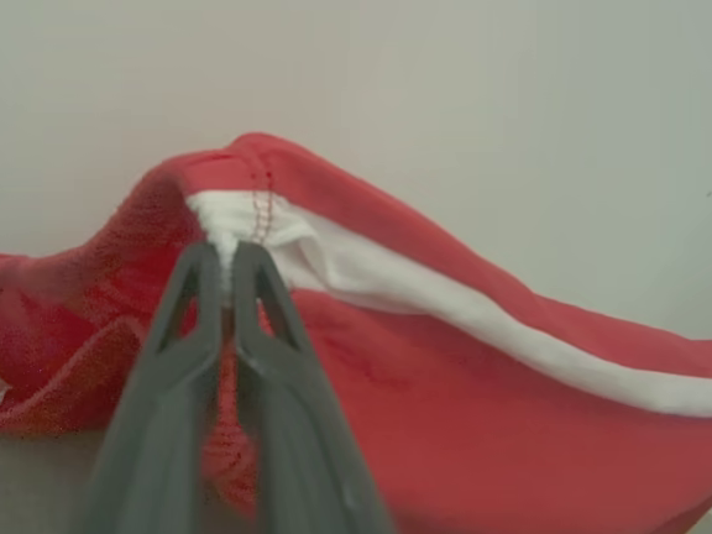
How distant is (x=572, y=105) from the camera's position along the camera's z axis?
0.427m

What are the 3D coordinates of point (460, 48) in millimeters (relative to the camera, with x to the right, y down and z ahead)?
(58, -124, 359)

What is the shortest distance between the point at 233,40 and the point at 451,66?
13.5cm

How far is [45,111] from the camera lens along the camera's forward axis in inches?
10.19

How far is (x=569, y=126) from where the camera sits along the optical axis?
1.431 feet

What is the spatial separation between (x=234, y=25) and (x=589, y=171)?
289 millimetres

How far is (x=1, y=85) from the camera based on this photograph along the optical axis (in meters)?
0.243

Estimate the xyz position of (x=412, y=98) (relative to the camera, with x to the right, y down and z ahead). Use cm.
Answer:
(3.2, -9.8, 36.1)

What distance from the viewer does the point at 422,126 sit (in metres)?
0.376

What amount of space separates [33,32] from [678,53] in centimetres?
40.9

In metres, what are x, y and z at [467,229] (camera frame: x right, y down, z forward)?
(0.074, -0.026, 0.440)

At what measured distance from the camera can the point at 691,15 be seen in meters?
0.433

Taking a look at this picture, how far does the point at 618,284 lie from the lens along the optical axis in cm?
56.4

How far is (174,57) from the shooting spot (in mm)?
278

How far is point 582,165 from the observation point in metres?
0.464
